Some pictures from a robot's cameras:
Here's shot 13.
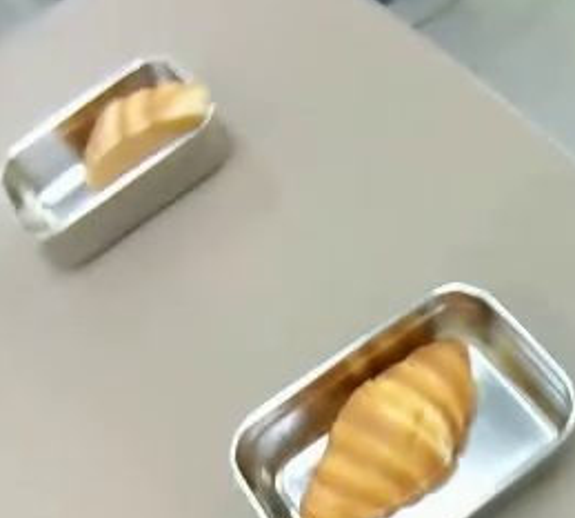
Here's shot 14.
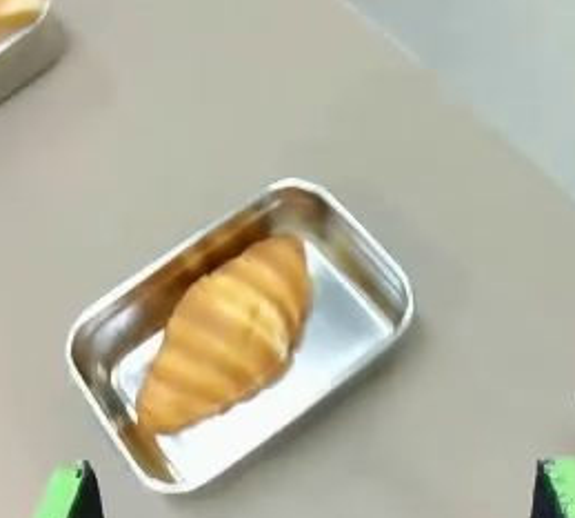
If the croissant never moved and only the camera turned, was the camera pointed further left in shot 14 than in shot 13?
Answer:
no
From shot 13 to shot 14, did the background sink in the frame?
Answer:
no
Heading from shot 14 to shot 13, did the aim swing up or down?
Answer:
up
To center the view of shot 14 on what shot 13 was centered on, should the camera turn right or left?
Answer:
left
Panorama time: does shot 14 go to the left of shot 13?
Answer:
no
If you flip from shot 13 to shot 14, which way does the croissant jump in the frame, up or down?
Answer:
up
